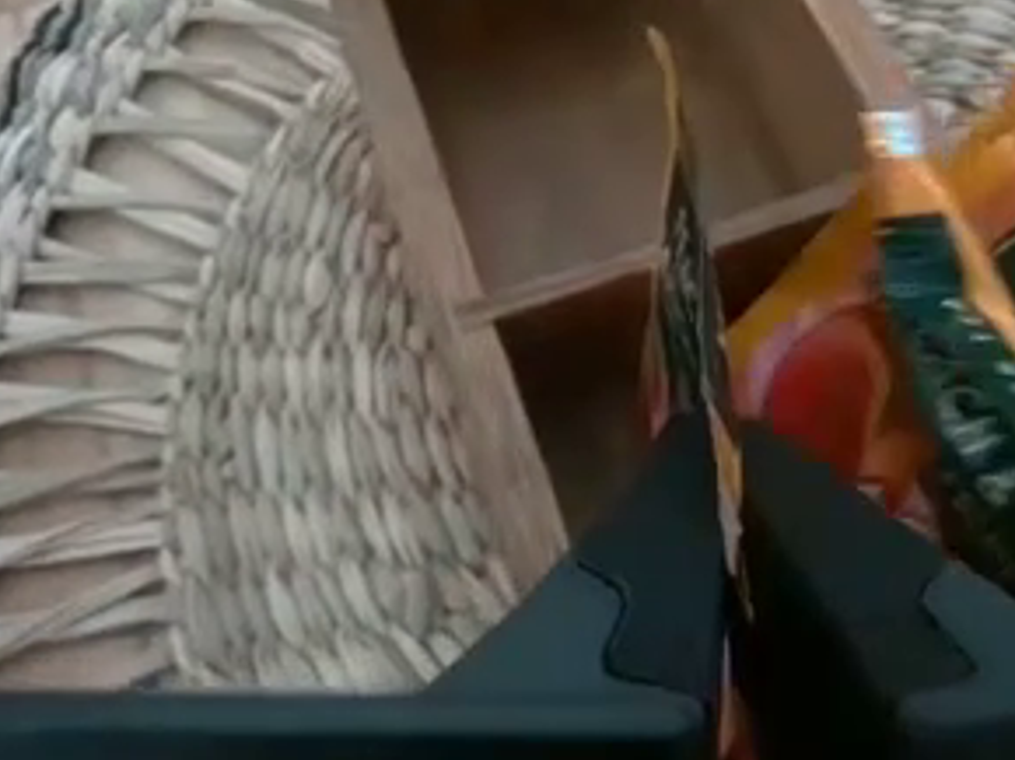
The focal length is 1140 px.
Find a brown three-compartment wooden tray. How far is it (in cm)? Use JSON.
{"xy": [491, 26], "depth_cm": 22.0}
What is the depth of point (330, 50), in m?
0.239
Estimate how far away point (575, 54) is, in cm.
22.6
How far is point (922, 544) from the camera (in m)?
0.077
